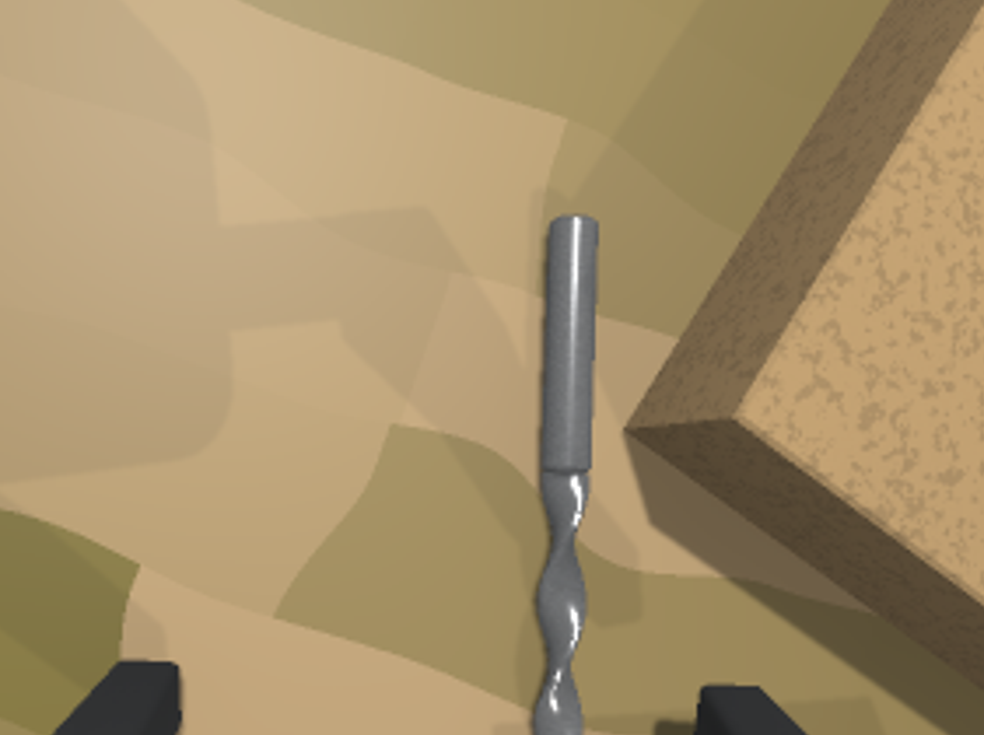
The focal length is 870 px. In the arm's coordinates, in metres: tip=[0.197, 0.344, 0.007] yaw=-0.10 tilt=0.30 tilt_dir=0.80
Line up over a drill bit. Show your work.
Drill bit: at (565, 481)
Where the gripper would land: (421, 687)
Gap right in the image ≈ 0.022 m
Gap up in the image ≈ 0.034 m
Image right, in the arm's axes = (cos(yaw), sin(yaw)) = (cos(-0.10), sin(-0.10)) = (0.995, -0.100)
Image up, in the arm's axes = (-sin(yaw), cos(yaw)) = (0.100, 0.995)
Move = gap right * image right + gap up * image up = 0.022 * (0.995, -0.100) + 0.034 * (0.100, 0.995) = (0.025, 0.032) m
Target = tip + move = (0.197, 0.344) + (0.025, 0.032) = (0.222, 0.376) m
Length of the move = sqrt(0.025^2 + 0.032^2) = 0.041 m
Lined up before moving (within 0.02 m)? 0.041 >= 0.02, so no
